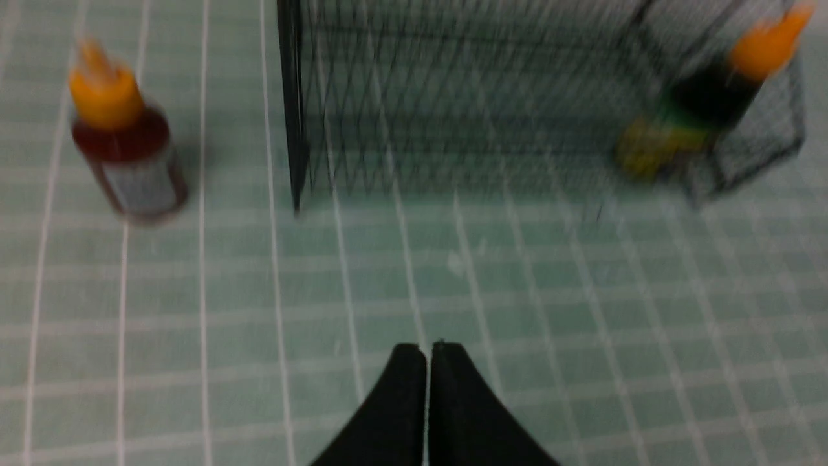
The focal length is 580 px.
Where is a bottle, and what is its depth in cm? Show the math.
Location: (119, 127)
Endpoints: (82, 153), (157, 108)
Apparent span = sqrt((157 - 82)^2 + (153 - 108)^2) = 87 px
Actual span: about 4.4 cm
Depth = focal length * actual span / apparent span = 580 * 4.4 / 87 = 29.3 cm
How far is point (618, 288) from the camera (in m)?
0.449
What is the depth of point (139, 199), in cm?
35.4
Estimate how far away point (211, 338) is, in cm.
36.5
